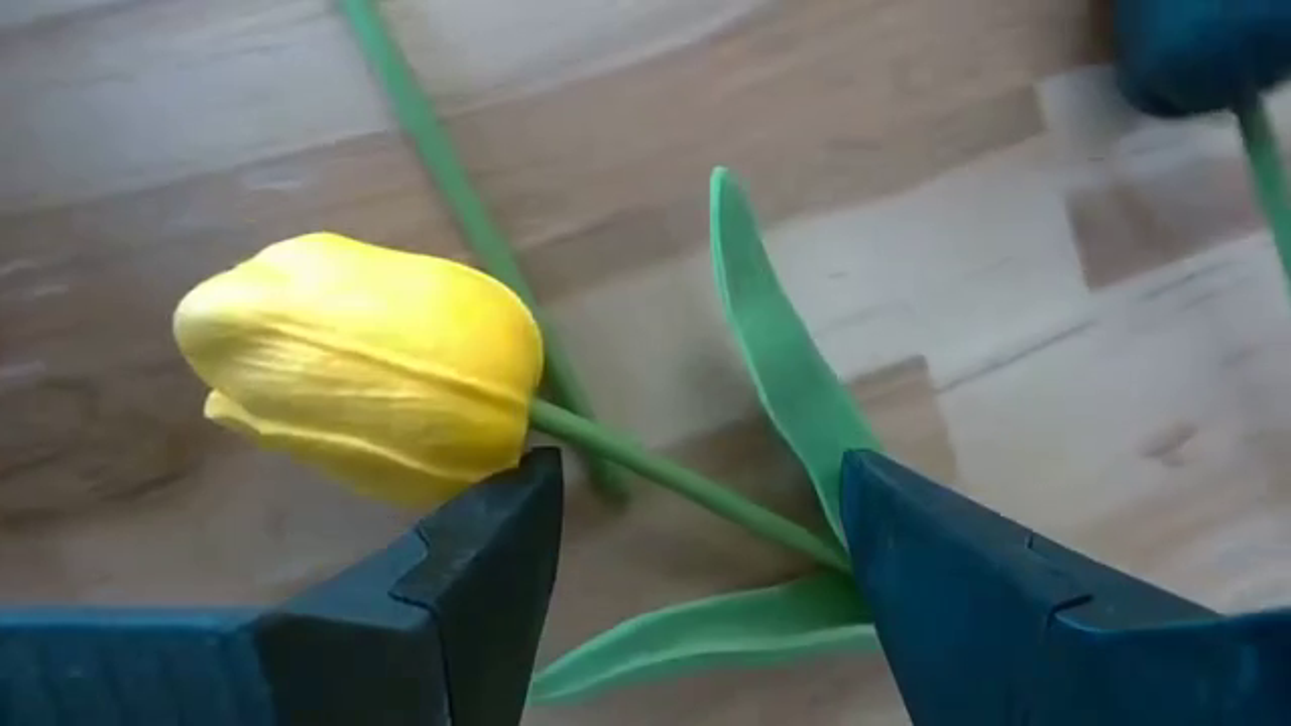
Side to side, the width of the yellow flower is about 31mm.
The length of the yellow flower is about 48mm.
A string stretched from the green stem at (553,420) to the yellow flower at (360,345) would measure 31mm.
